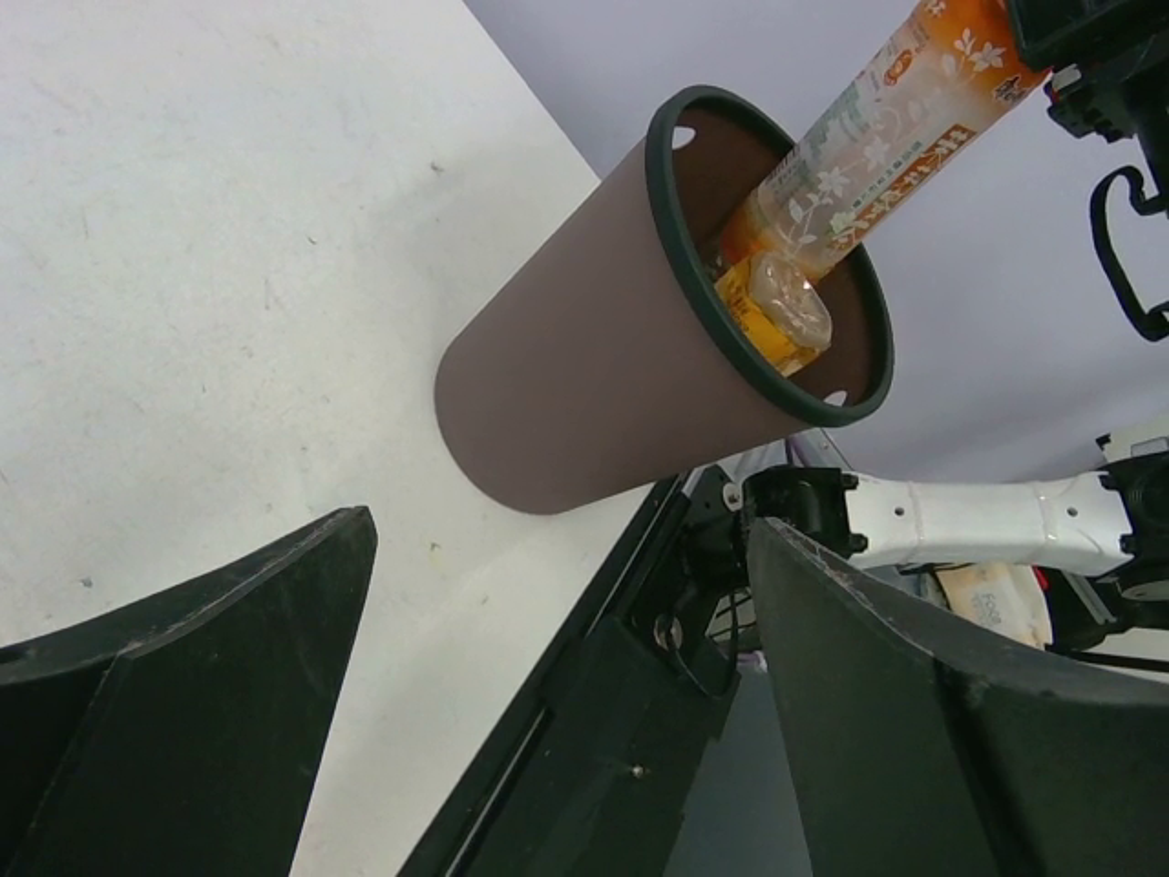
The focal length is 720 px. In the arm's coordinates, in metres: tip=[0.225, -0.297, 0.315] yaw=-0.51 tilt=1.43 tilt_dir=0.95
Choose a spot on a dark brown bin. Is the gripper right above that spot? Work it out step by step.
Dark brown bin: pixel (603, 379)
Where the gripper would land: (204, 702)
Gap right in the picture ≈ 0.118 m
Gap up in the picture ≈ 0.155 m
Picture right, in the arm's axes = (cos(yaw), sin(yaw)) = (cos(-0.51), sin(-0.51)) = (0.873, -0.488)
Picture up, in the arm's axes = (-sin(yaw), cos(yaw)) = (0.488, 0.873)
Move = gap right × picture right + gap up × picture up = 0.118 × (0.873, -0.488) + 0.155 × (0.488, 0.873) = (0.179, 0.078) m
Target = tip + move = (0.225, -0.297) + (0.179, 0.078) = (0.404, -0.219) m
Length of the move = √(0.179² + 0.078²) = 0.195 m
Lined up (within 0.02 m)? 0.195 ≥ 0.02, so no
